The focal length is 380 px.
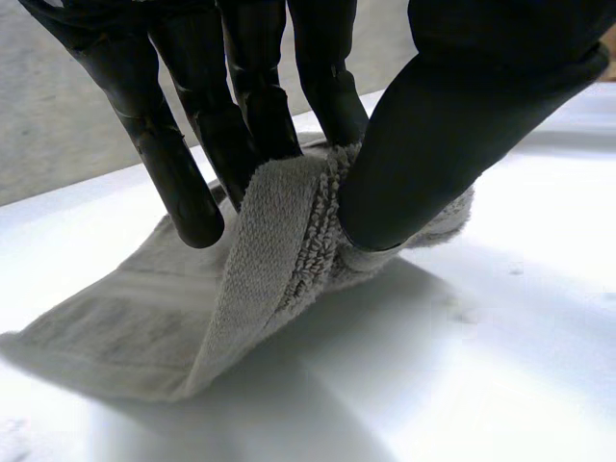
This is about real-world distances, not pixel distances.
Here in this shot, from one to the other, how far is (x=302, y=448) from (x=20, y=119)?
0.692m

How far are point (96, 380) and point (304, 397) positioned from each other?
0.114 m

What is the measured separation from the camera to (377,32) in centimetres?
94.7

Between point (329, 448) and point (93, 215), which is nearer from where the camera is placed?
point (329, 448)

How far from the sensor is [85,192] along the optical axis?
0.602 m

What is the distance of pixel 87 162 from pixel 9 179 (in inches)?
4.61

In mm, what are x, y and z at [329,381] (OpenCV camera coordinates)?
(10, 73, 187)

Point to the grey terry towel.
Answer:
(270, 261)

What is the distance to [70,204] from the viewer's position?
1.823 ft

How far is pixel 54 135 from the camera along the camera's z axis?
0.630 m

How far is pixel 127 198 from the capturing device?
0.536 meters

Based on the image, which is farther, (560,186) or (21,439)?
(560,186)

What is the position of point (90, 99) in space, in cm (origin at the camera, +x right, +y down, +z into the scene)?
(-37.5, -23.2, 64.5)

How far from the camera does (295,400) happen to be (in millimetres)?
180

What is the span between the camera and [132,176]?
644mm

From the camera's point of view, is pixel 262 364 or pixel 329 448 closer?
pixel 329 448

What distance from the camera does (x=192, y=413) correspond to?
18.3 cm

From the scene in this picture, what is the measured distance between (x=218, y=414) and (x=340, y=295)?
0.102m
